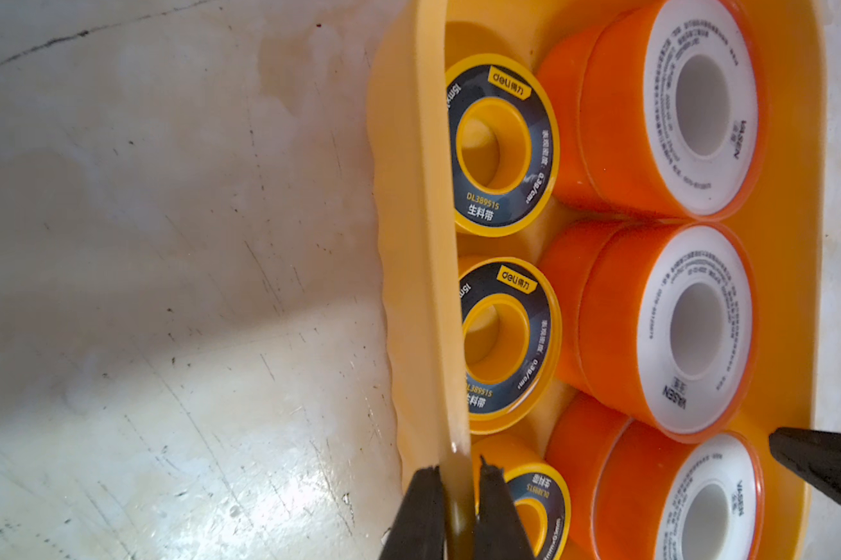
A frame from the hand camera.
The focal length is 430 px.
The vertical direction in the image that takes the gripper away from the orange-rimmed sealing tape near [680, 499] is up.
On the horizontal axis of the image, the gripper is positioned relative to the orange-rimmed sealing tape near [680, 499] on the left.
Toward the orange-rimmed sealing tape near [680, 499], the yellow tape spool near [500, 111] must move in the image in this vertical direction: down.
